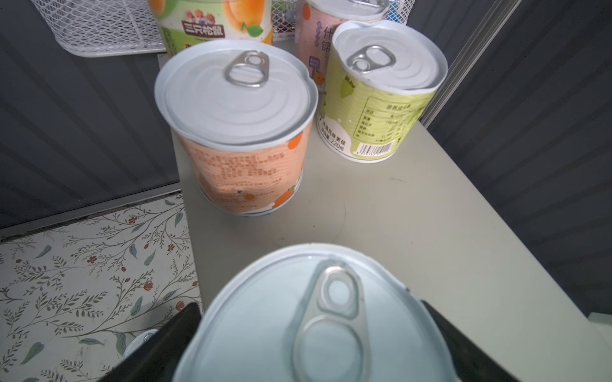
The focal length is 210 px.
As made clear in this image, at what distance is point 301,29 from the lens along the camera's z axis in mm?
179

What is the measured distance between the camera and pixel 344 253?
0.072 m

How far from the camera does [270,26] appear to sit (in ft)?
0.476

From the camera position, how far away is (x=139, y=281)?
16.52 inches

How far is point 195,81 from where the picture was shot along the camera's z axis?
103 millimetres

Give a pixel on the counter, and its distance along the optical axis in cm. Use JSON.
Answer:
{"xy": [413, 215], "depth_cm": 15.5}

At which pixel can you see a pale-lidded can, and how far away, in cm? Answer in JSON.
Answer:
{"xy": [298, 333], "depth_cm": 6.1}

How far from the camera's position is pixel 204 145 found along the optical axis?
0.288 ft

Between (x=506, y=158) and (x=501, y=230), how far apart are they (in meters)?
0.589

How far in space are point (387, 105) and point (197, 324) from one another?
14.1 centimetres

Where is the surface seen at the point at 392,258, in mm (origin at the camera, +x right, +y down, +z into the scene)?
(55, 40, 138)

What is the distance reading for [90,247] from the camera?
1.432 feet

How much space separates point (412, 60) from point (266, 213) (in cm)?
13.2

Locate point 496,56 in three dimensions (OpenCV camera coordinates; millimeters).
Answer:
(480, -320, 542)

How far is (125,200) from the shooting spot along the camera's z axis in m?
0.500

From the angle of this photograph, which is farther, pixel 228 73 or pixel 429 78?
pixel 429 78

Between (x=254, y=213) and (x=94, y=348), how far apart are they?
0.464m

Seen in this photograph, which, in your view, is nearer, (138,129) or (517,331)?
(517,331)

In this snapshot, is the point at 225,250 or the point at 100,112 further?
the point at 100,112
